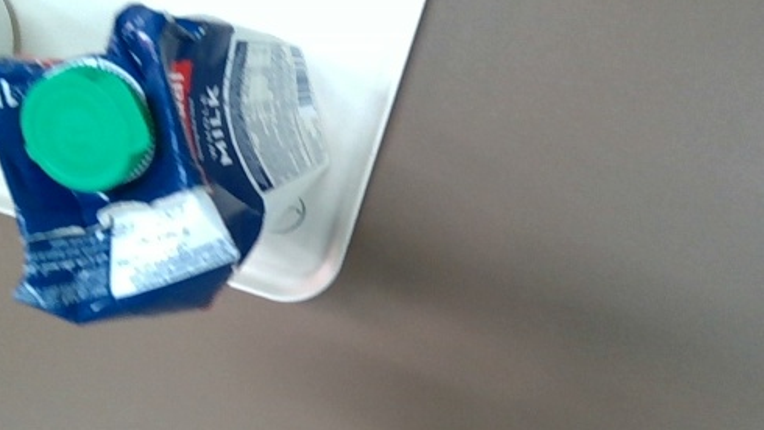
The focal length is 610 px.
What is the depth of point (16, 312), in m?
0.395
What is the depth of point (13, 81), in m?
0.160
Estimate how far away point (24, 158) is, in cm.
16.0
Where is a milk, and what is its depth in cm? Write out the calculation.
Location: (139, 172)
Edge pixels: (127, 6), (188, 307)
Apparent span = √((188 - 127)² + (307 - 6)²) = 307 px
Physical span ≈ 8.3 cm
Depth = focal length × physical span / apparent span = 610 × 8.3 / 307 = 16.5 cm
